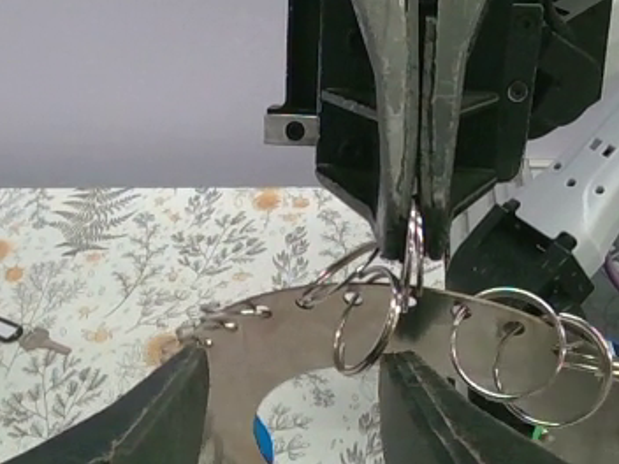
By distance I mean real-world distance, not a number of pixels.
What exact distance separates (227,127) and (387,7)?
0.654 meters

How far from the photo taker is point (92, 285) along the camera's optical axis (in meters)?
0.671

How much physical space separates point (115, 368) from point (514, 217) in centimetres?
35.3

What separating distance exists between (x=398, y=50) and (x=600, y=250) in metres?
0.338

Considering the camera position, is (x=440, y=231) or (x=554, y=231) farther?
(x=554, y=231)

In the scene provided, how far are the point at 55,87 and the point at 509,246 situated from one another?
1.868 ft

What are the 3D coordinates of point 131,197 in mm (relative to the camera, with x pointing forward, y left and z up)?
(784, 204, 38)

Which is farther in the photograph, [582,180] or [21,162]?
[21,162]

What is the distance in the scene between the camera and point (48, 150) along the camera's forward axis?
2.766 feet

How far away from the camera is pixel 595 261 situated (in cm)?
44.0

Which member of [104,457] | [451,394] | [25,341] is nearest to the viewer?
[104,457]

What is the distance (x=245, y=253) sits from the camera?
0.689 metres

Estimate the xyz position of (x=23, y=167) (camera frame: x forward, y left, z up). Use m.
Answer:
(0.865, 0.360, 0.080)

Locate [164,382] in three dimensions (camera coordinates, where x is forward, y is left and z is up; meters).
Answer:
(0.118, 0.025, -0.026)

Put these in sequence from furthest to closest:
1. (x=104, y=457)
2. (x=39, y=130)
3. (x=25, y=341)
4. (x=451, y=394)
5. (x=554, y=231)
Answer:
(x=39, y=130) > (x=25, y=341) > (x=554, y=231) > (x=451, y=394) > (x=104, y=457)

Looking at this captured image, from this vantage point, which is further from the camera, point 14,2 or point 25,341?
point 14,2

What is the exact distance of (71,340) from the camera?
0.613 meters

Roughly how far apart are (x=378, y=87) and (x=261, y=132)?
2.167ft

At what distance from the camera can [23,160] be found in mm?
857

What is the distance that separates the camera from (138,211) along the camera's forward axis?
763 mm

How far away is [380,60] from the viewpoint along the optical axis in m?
0.150

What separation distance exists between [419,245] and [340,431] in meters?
0.413

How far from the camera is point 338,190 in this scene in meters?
0.184
